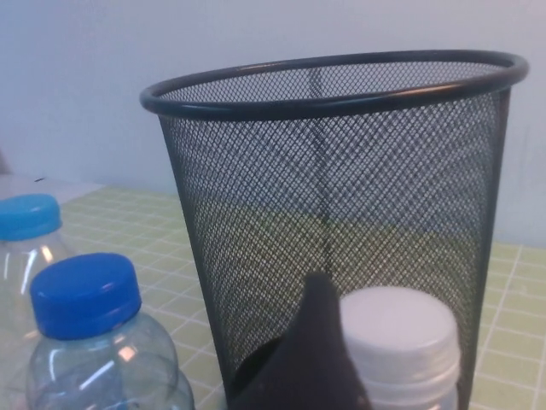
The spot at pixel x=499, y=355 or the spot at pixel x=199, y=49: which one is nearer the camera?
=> Going with the spot at pixel x=499, y=355.
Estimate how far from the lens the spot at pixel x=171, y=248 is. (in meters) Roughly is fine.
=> It's 0.69 m away.
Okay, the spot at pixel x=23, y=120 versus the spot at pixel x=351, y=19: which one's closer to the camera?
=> It's the spot at pixel x=351, y=19.
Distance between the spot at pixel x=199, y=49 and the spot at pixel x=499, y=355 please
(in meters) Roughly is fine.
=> Roughly 0.53 m.
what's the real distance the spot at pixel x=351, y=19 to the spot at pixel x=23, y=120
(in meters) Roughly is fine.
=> Just about 0.66 m.
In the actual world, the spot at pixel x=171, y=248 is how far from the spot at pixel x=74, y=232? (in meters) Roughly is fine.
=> 0.17 m
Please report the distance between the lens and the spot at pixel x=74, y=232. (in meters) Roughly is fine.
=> 0.77 m, roughly.
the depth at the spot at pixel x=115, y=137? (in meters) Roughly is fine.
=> About 0.87 m from the camera.
